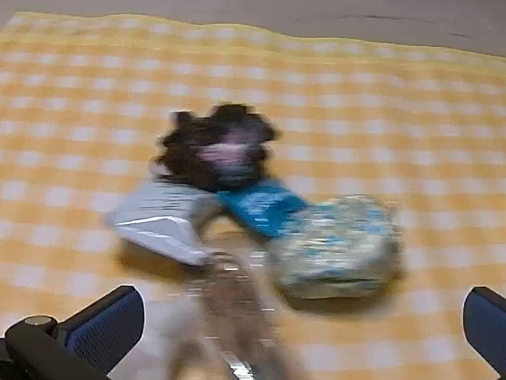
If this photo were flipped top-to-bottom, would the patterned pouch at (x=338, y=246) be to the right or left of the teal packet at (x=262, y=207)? right
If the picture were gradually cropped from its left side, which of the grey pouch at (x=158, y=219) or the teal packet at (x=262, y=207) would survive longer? the teal packet
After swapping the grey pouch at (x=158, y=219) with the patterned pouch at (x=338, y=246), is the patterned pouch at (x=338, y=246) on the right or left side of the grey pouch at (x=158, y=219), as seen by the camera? left
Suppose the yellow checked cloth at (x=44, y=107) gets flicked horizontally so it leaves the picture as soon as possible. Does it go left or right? left
